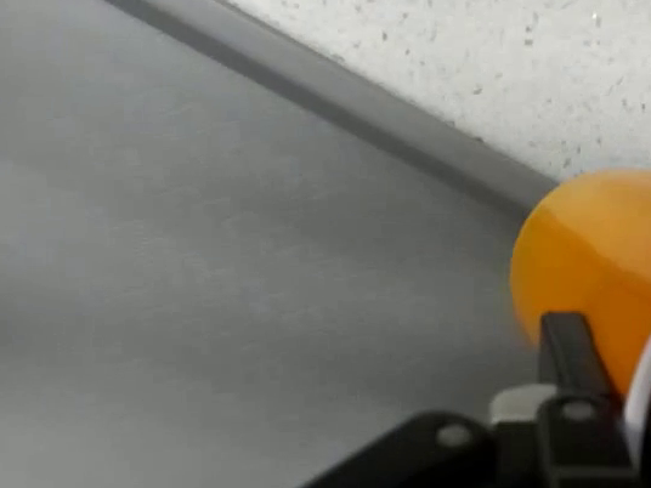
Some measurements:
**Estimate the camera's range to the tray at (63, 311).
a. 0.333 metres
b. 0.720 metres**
a.

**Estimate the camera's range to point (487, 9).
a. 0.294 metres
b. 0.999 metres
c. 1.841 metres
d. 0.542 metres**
a.

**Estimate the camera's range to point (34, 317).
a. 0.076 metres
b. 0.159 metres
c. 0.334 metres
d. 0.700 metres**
c.

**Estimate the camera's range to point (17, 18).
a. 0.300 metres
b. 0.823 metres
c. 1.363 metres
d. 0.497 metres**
a.

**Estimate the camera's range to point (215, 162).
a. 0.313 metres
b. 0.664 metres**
a.

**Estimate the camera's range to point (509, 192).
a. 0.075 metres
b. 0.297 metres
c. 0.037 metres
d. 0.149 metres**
b.

